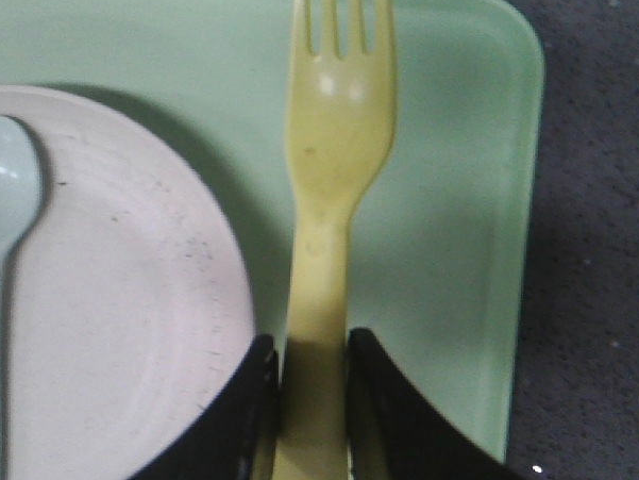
Query: Camera distance of the spot at (67,303), in cm?
Result: 21.2
Query: Estimate, in the real 3D scene, the distance from the spot at (527,271) to the spot at (67,303). (Unit: cm)
Result: 18.9
Query: The spot at (399,346) — depth, in cm?
Result: 21.7
Query: Need to know the nearer one: the spot at (236,375) or the spot at (147,52).
Result: spot at (236,375)
Query: Check if the spot at (324,143) is closer to camera than the spot at (527,271).
Result: yes
